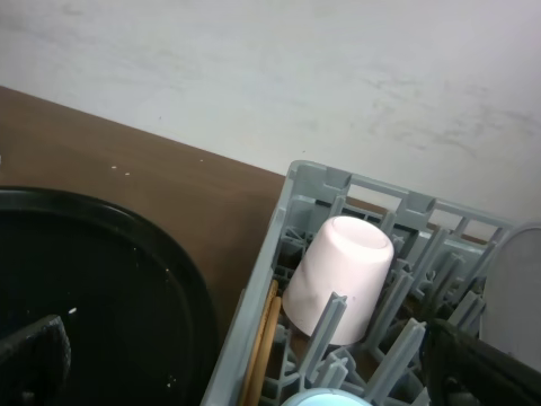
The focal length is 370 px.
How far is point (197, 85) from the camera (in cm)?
61.6
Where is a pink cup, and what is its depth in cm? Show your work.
Pixel: (344, 266)
Endpoints: (299, 264), (378, 294)
Size in the image = √((378 − 299)² + (294 − 264)²) = 85 px
Physical size ≈ 6.4 cm
Distance = focal length × physical size / size in the image = 370 × 6.4 / 85 = 27.9 cm
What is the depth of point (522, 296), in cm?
23.6
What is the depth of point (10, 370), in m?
0.073
